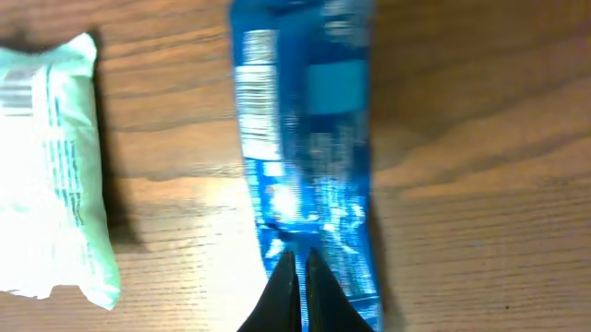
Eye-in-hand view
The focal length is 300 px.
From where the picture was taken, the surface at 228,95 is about 5.5 in away.
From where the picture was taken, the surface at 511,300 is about 6.0 in away.
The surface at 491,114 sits 5.1 in from the camera.
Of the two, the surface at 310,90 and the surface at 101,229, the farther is the surface at 101,229.
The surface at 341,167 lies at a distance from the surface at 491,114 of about 2.7 in.
